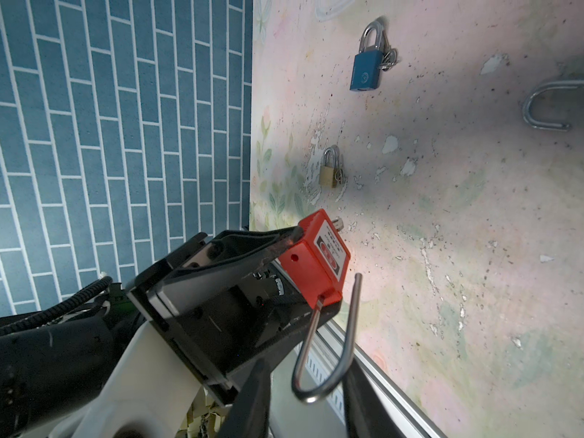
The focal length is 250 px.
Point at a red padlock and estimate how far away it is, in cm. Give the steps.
Pixel: (314, 262)
Edge pixels: (302, 236), (339, 300)
Size in pixels = sqrt((339 - 302)^2 + (300 - 236)^2) = 74 px
Physical size ≈ 3.9 cm
Depth = focal length * physical size / size in pixels = 250 * 3.9 / 74 = 13.2 cm
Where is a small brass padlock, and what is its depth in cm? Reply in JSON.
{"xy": [331, 172], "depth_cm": 35.2}
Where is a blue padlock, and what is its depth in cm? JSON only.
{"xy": [368, 60], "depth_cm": 27.3}
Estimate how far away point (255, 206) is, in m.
0.67
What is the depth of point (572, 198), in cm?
15.4
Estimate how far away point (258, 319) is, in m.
0.18
